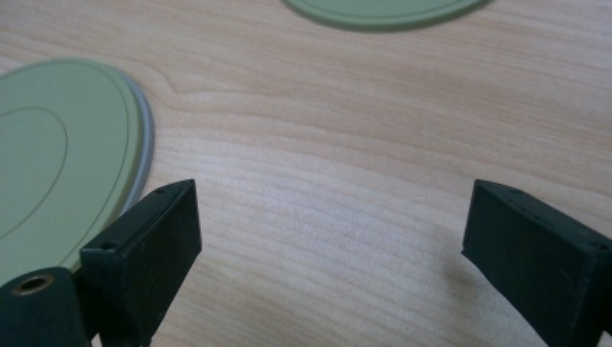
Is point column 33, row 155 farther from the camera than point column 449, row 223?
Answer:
yes
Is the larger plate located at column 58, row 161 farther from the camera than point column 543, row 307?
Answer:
yes
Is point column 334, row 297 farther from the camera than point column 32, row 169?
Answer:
no
